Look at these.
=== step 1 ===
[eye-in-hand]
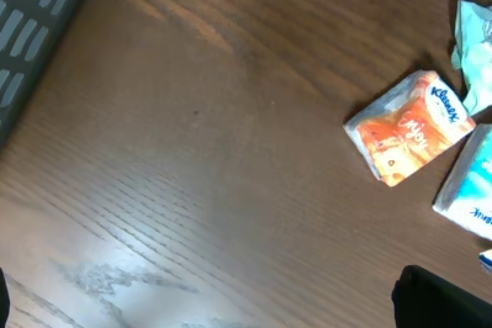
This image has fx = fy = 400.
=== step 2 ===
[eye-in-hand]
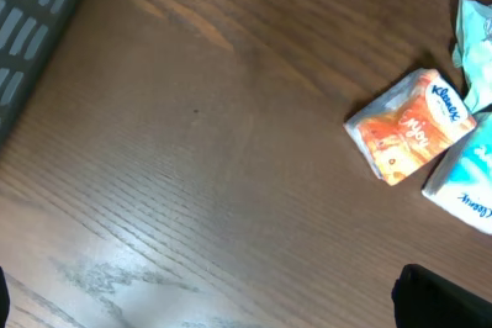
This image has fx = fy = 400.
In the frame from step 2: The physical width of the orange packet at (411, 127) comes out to seven centimetres.
